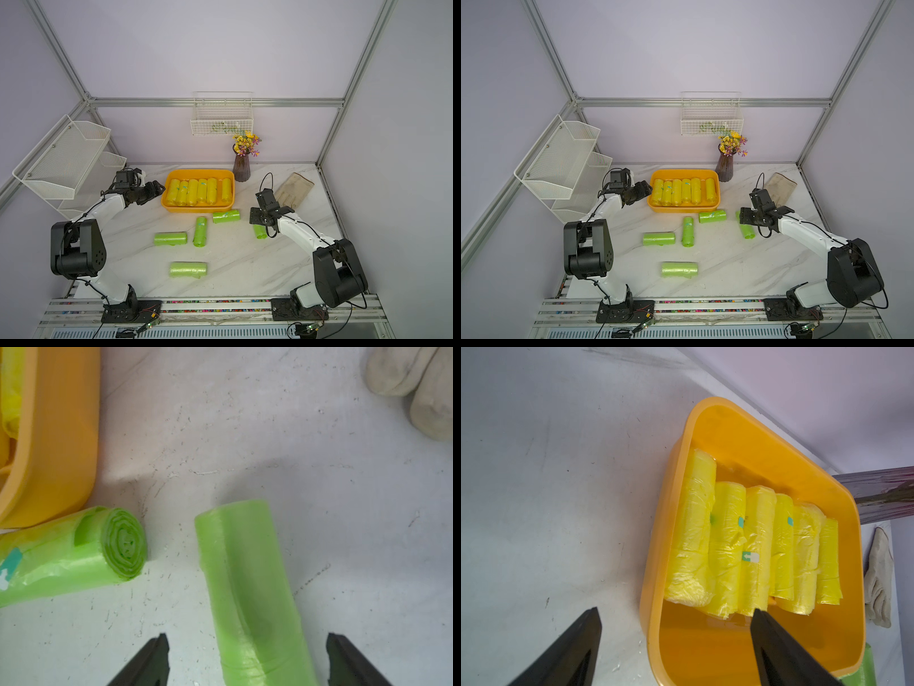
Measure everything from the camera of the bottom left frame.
Input: What distance separates the green roll seen at (250, 586) from the camera?
Output: About 0.135 meters.
